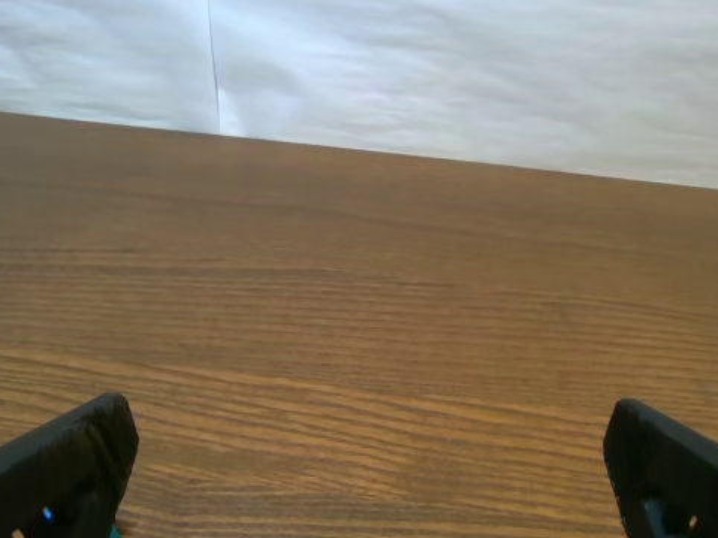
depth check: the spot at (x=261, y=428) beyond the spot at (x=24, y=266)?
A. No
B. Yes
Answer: A.
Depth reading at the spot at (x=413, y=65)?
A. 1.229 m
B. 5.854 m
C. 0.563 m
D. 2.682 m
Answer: C.
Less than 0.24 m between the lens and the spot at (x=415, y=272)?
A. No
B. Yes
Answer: A.
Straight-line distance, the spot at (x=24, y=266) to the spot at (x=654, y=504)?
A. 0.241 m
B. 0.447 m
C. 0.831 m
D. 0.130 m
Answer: B.
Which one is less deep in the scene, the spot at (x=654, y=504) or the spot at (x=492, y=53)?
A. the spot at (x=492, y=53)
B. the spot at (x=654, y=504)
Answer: B.
